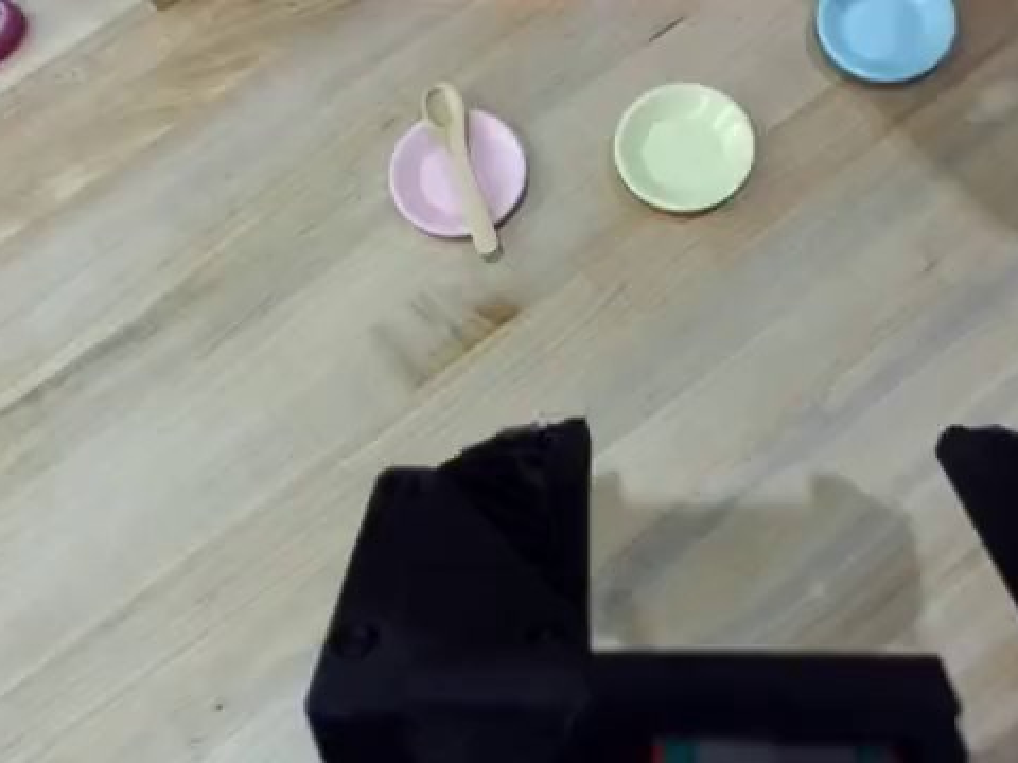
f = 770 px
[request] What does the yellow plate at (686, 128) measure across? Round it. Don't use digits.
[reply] Eight centimetres.
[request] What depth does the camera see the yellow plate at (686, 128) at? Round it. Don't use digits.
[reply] Forty-five centimetres.
